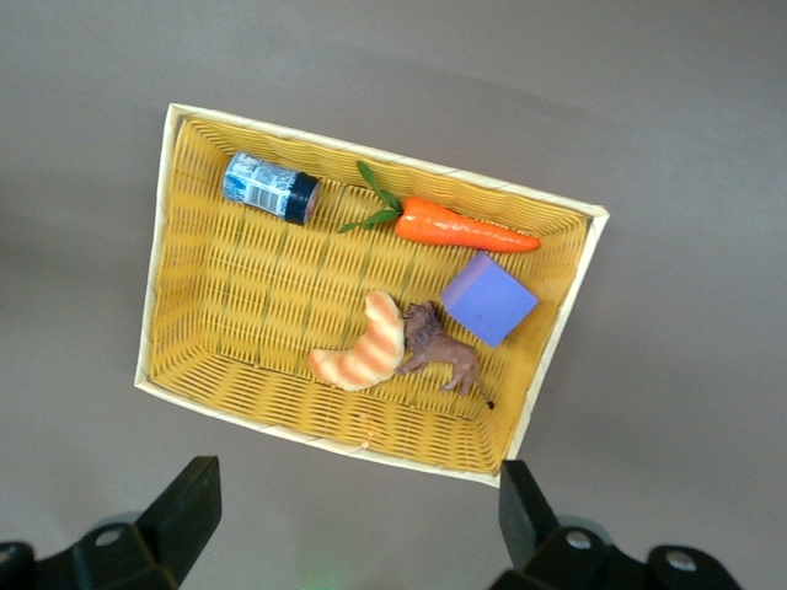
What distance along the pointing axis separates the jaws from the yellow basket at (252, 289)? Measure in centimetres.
Still 34.5 centimetres.
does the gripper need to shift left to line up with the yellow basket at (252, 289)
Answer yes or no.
yes
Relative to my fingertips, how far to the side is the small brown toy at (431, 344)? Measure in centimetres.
About 4.8 centimetres to the right, I think.
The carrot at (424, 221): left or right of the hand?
Confirmed: right.
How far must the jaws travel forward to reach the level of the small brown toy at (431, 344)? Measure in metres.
The small brown toy at (431, 344) is 0.313 metres ahead.
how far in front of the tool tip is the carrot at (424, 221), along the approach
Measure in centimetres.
That'd be 29.0 centimetres.
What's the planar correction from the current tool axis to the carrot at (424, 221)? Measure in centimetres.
The sideways and vertical offset from the gripper's axis to the carrot at (424, 221) is 4.0 centimetres to the right and 9.6 centimetres up.
